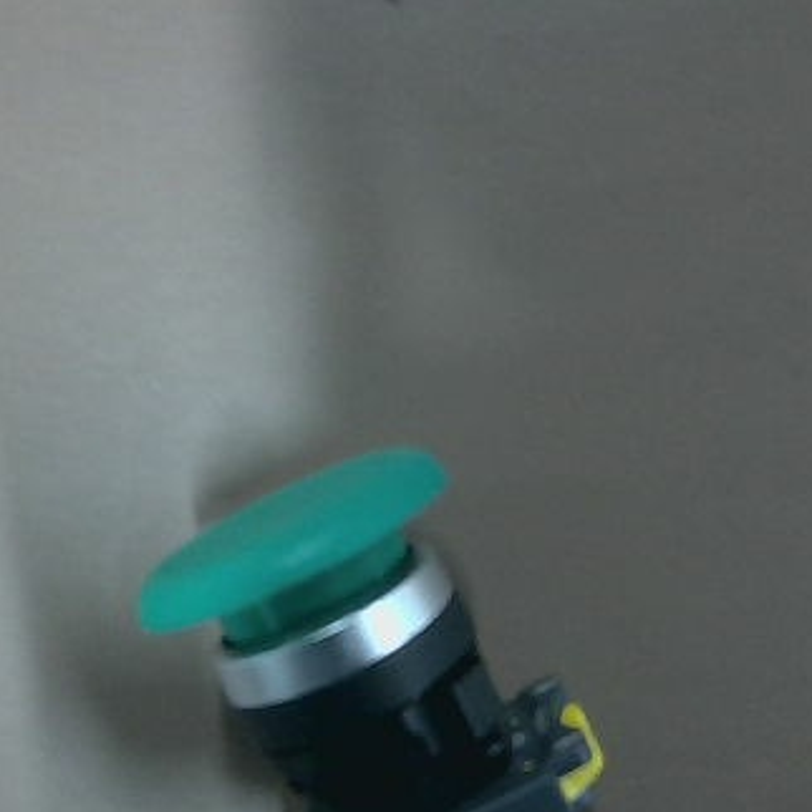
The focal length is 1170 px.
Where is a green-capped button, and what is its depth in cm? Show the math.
Location: (319, 545)
Edges: (160, 632), (447, 479)
Size in pixels = sqrt((447 - 160)^2 + (632 - 479)^2) = 325 px
Physical size: about 3.7 cm
Distance from the camera = focal length * physical size / size in pixels = 1170 * 3.7 / 325 = 13.3 cm
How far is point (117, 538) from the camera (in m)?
0.164
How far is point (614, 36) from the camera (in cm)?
15.2
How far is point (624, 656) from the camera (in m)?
0.165
